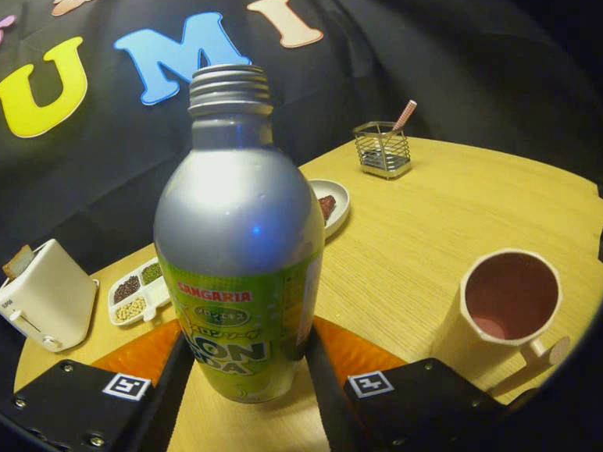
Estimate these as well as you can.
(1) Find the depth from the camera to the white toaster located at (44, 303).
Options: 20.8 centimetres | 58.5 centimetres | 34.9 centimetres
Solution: 20.8 centimetres
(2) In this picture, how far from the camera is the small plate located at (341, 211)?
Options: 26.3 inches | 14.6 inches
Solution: 14.6 inches
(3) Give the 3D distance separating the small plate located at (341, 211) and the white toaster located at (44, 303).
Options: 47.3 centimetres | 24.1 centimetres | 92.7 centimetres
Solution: 47.3 centimetres
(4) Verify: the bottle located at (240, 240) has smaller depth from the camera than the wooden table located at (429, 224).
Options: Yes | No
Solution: Yes
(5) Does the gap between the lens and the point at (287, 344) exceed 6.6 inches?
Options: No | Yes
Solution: No
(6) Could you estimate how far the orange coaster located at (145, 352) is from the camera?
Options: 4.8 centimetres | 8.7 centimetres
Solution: 8.7 centimetres
